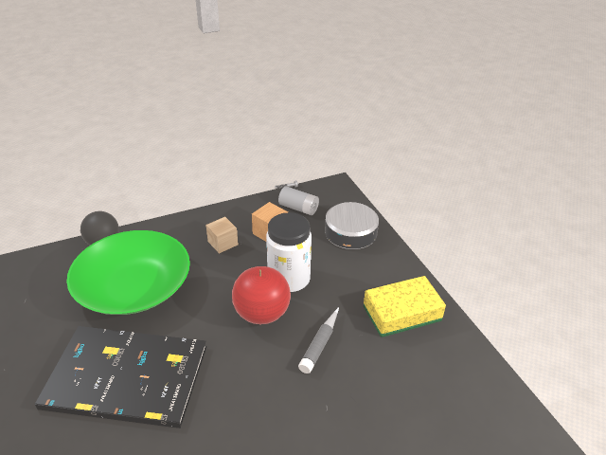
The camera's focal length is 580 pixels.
how far away is the sponge at (x=403, y=306) from the camera in this shot
[cm]
77.1 centimeters

I need to know: is the spot at pixel (x=101, y=206) over 100 centimeters from the camera? (yes/no)
Yes

The spot at pixel (x=452, y=144) is how far from the camera in cm?
255.4 centimeters

